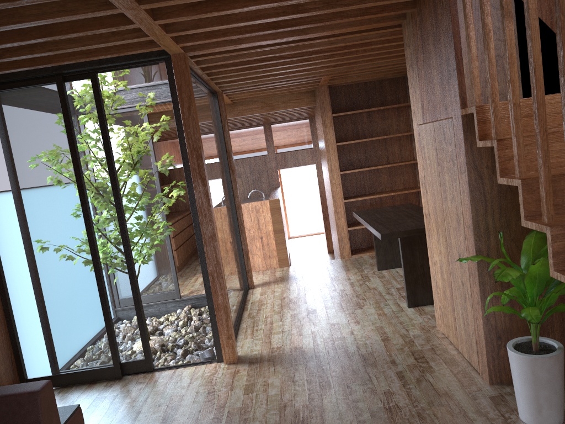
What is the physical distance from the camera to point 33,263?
3620 mm

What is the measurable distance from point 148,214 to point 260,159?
3564mm

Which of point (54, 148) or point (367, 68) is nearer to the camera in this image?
point (54, 148)

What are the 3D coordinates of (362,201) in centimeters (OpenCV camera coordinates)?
(101, -19, 690)

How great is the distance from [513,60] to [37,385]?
2.85 m

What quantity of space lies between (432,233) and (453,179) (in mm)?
700

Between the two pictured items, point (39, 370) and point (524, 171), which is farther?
point (39, 370)

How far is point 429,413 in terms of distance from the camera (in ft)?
8.71

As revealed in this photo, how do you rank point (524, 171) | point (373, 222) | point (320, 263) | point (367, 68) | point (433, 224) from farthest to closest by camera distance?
point (320, 263) → point (367, 68) → point (373, 222) → point (433, 224) → point (524, 171)

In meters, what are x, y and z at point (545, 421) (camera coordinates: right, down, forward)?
(1.24, 1.00, 2.37)

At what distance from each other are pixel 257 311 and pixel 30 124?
2616 mm

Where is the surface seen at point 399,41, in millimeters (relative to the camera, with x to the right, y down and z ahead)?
(938, -1486, 4202)

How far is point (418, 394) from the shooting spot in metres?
2.86

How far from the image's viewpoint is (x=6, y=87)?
3.46 m

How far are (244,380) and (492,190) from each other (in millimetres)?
2039

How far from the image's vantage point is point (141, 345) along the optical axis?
3.76 metres

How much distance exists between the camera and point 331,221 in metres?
7.12

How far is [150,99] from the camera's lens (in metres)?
4.80

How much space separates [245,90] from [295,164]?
331 centimetres

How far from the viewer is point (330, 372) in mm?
3312

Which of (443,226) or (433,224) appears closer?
(443,226)

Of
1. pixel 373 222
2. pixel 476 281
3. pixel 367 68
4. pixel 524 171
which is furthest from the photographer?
pixel 367 68

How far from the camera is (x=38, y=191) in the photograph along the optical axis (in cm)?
356
